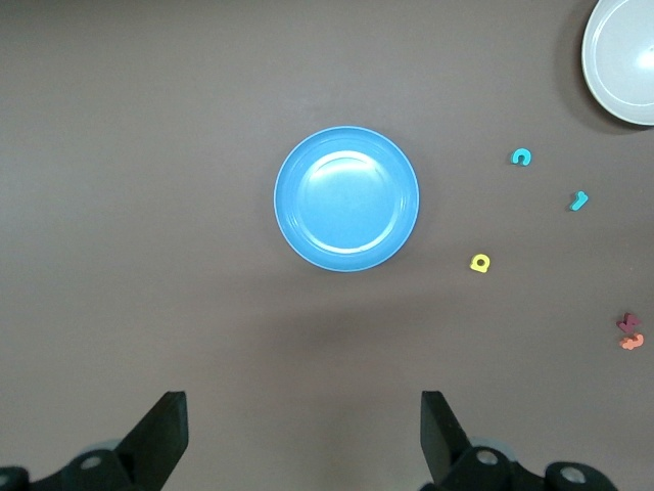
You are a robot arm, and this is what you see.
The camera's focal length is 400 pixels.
the blue plate at pixel (296, 220) - width (centimetres)	19.9
depth at the blue plate at pixel (296, 220) (centimetres)	56.0
